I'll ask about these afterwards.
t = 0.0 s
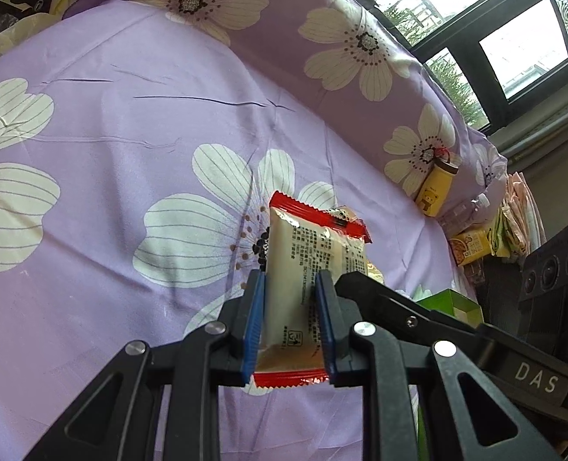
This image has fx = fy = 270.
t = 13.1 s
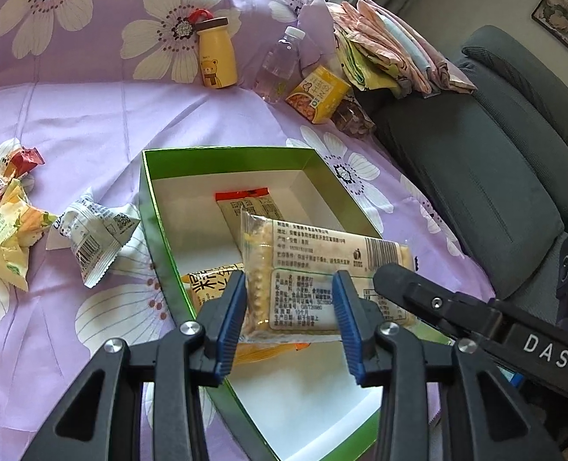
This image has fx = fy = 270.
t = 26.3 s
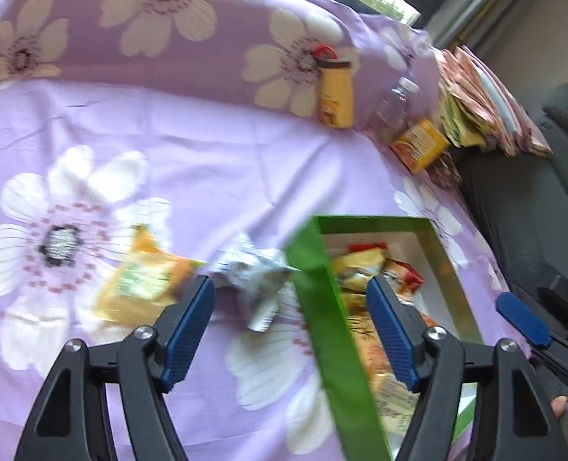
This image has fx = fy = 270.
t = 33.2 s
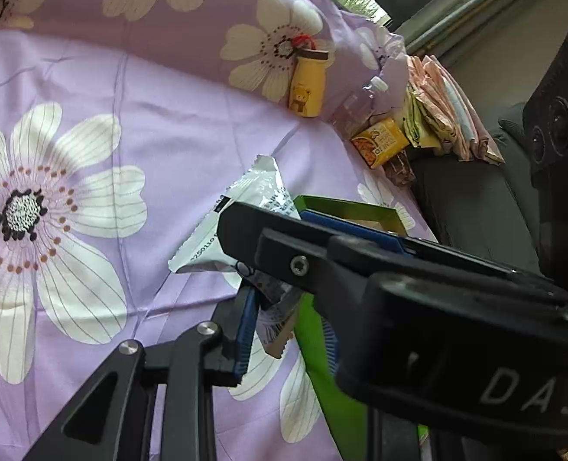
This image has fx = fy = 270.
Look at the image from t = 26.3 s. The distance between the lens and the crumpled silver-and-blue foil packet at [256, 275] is 8.6 inches.
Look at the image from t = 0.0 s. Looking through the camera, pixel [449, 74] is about 38.0 inches away.
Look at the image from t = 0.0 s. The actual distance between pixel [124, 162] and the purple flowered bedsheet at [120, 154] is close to 0.3 inches.
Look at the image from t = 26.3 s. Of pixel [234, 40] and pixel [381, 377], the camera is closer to pixel [381, 377].
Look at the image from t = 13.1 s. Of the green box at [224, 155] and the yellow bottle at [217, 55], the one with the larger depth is the yellow bottle.
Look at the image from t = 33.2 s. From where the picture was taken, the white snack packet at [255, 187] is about 5.2 inches away.
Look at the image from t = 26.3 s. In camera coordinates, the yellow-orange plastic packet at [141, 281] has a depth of 7.5 inches.
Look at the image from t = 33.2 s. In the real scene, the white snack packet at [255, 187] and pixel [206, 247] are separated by 1.5 inches, point to point.
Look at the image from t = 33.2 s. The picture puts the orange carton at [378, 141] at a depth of 22.3 inches.
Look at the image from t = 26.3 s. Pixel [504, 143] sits 20.1 inches from the camera.
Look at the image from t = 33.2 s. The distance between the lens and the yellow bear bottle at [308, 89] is 17.9 inches.
